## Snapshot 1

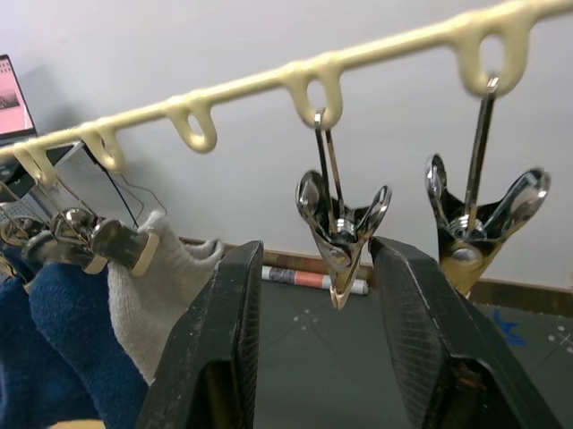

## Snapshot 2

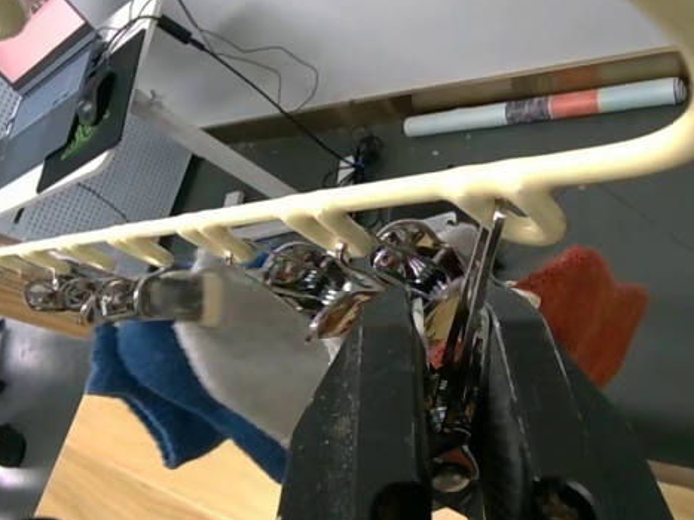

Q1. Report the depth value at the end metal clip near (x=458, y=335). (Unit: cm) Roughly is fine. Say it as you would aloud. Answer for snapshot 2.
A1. nine centimetres

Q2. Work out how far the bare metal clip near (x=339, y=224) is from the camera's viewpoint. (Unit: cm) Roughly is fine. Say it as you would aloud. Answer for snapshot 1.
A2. eleven centimetres

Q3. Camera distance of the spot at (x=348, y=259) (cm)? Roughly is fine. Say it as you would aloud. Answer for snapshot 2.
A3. twelve centimetres

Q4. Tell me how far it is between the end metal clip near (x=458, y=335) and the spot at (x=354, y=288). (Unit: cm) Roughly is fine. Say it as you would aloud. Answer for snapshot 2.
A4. four centimetres

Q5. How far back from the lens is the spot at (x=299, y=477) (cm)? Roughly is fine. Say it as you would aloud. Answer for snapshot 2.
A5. six centimetres

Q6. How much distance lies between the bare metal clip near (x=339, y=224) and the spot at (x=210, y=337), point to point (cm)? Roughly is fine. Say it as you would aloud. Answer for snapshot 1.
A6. six centimetres

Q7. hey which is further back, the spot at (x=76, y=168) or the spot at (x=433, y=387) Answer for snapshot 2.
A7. the spot at (x=76, y=168)

